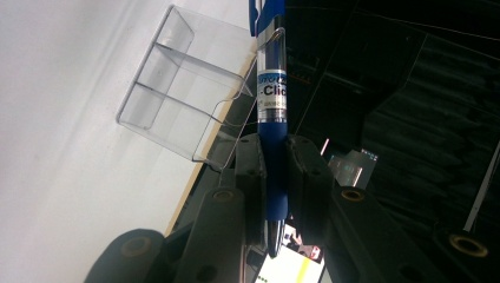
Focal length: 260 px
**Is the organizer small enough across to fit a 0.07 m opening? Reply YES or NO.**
NO.

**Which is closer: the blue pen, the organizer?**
The blue pen.

